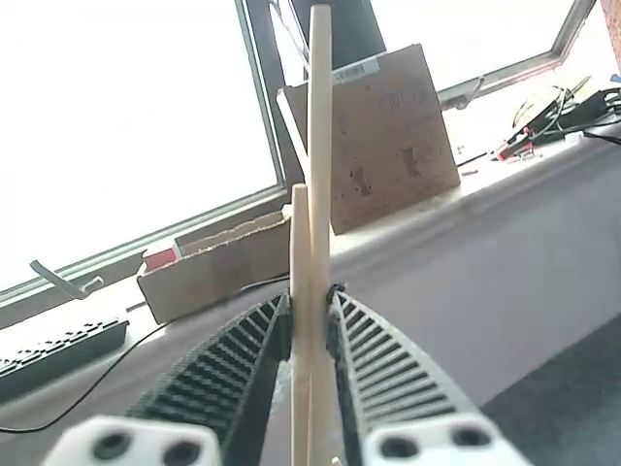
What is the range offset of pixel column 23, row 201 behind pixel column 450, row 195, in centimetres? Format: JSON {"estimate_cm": 17.6}
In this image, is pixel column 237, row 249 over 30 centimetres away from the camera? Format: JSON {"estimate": true}
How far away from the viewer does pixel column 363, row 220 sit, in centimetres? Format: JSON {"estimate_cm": 54.0}
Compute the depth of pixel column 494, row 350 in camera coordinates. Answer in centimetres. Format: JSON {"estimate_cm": 57.0}
